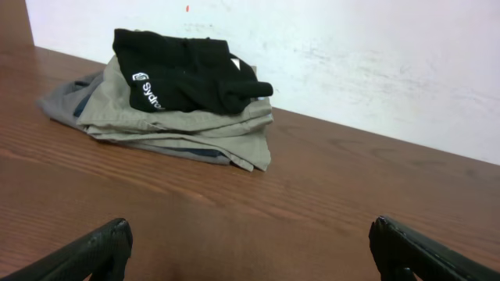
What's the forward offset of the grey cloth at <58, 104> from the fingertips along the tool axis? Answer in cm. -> 28.4 cm
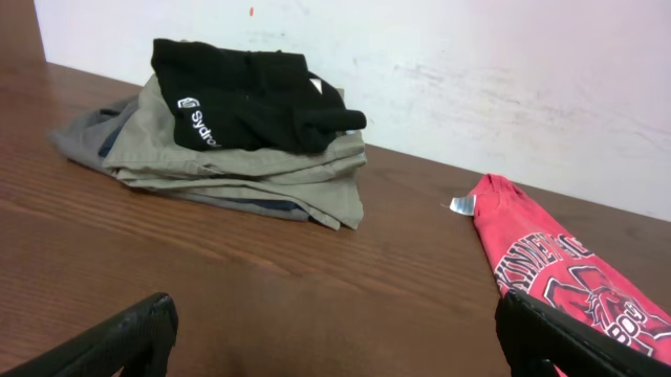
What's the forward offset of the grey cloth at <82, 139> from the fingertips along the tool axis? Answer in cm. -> 28.6 cm
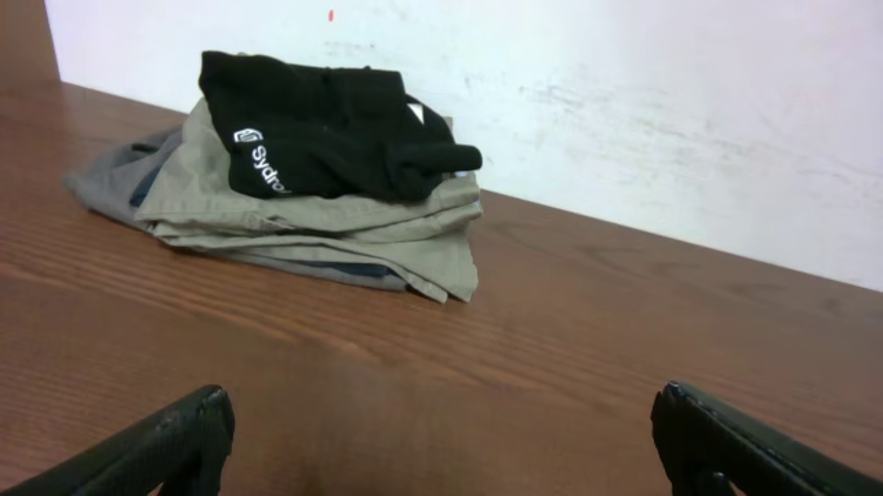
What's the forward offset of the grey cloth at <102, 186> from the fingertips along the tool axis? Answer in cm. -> 28.3 cm
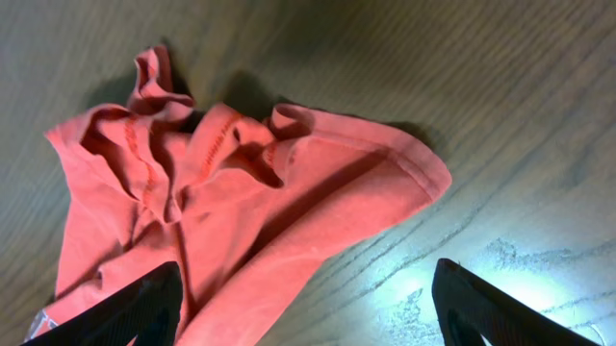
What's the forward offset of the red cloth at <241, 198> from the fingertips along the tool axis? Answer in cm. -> 11.8 cm
